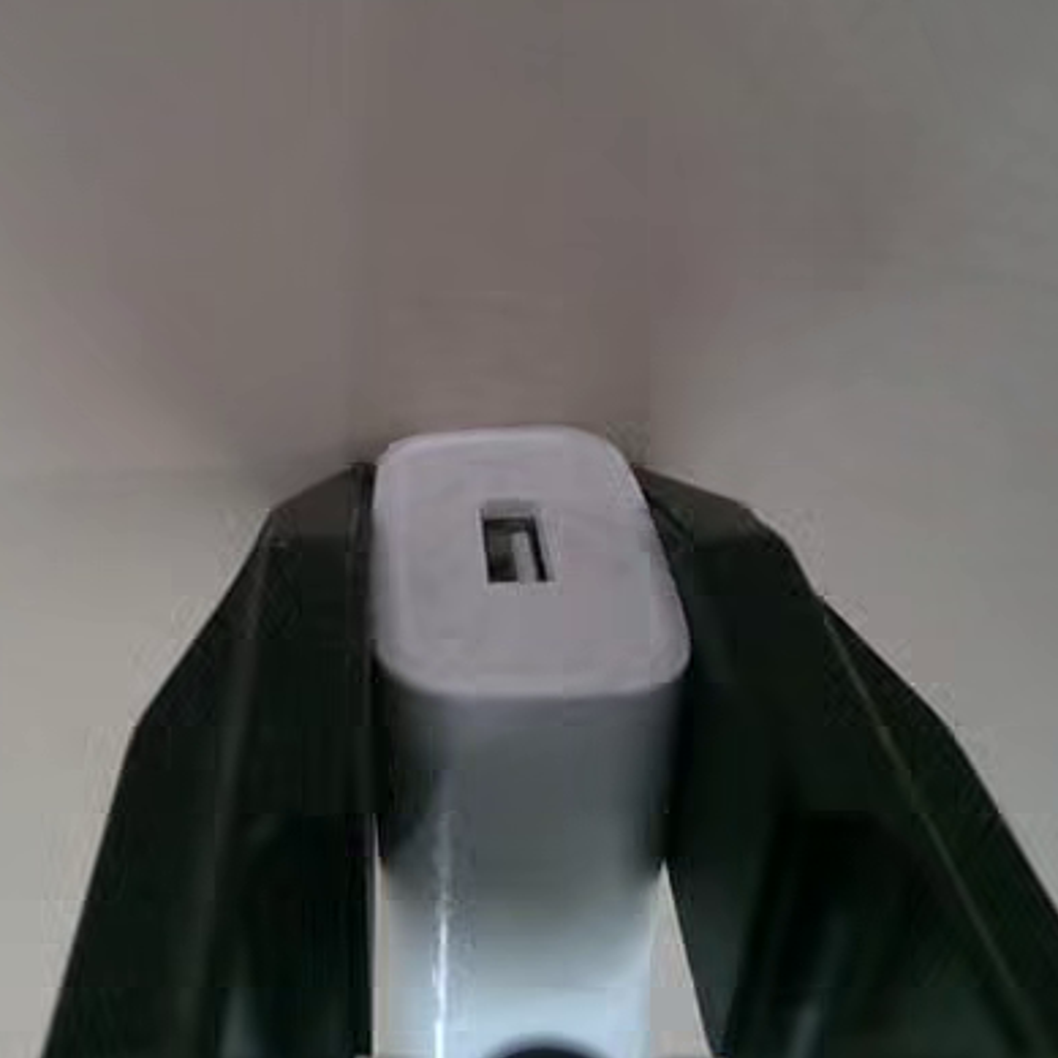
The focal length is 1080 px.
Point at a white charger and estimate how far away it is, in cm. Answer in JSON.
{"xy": [526, 605], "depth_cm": 7.6}
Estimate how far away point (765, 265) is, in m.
0.092
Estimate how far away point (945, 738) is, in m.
0.065
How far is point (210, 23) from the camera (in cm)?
8.3
